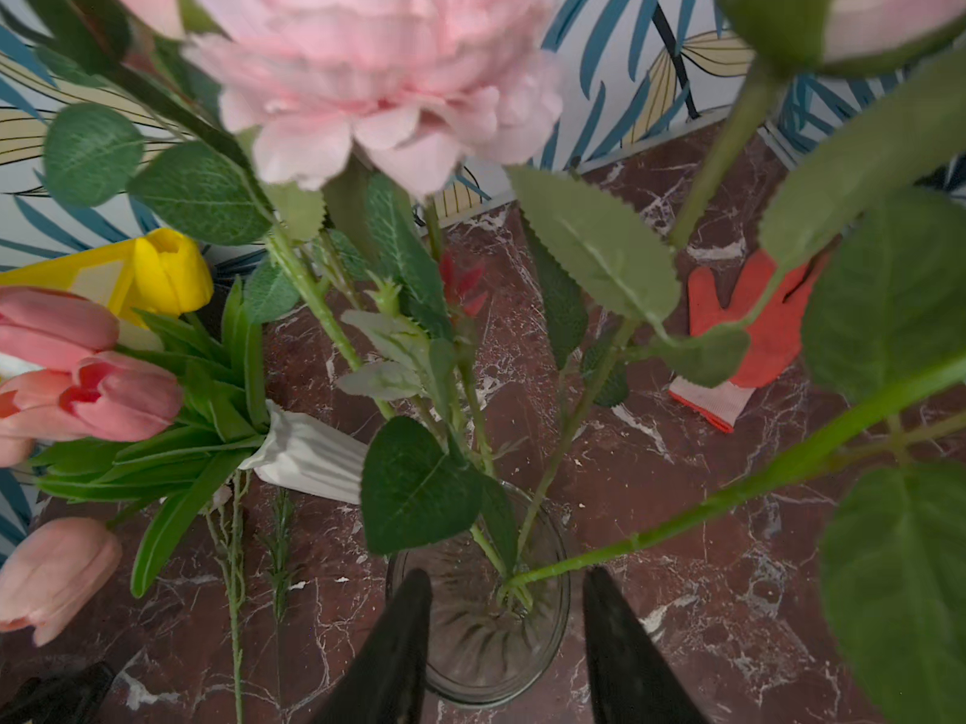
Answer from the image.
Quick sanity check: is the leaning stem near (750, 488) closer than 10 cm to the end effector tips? yes
